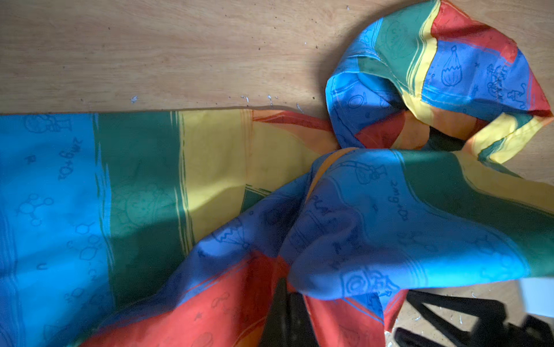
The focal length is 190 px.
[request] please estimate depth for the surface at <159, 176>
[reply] About 15.5 centimetres from the camera.
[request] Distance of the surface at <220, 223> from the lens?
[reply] Around 16.7 centimetres.
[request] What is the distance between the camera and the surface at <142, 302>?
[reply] About 14.6 centimetres from the camera.
